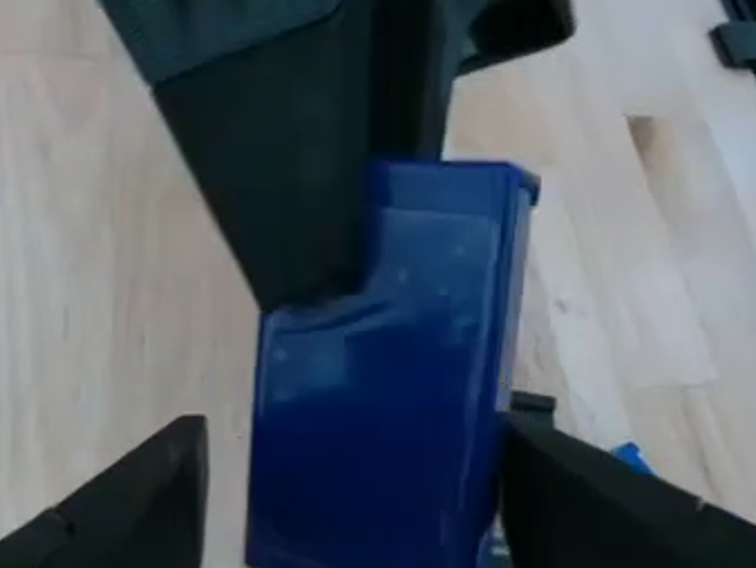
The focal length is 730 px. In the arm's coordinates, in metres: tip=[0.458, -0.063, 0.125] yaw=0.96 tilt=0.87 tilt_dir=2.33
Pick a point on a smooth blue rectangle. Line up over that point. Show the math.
Smooth blue rectangle: at (397, 385)
Where the gripper would land: (346, 437)
Error right in the picture ≈ -0.001 m
Error up in the picture ≈ -0.001 m
Picture right, in the arm's axes = (cos(yaw), sin(yaw)) = (cos(0.96), sin(0.96)) = (0.574, 0.819)
Picture up, in the arm's axes = (-sin(yaw), cos(yaw)) = (-0.819, 0.574)
Move = error right × picture right + error up × picture up = -0.001 × (0.574, 0.819) + (-0.001) × (-0.819, 0.574) = (0.000, -0.001) m
Goal = tip + move = (0.458, -0.063) + (0.000, -0.001) = (0.458, -0.064) m
Distance to move = √(0.000² + (-0.001)²) = 0.001 m
Lined up already (within 0.02 m)? 0.001 < 0.02, so yes
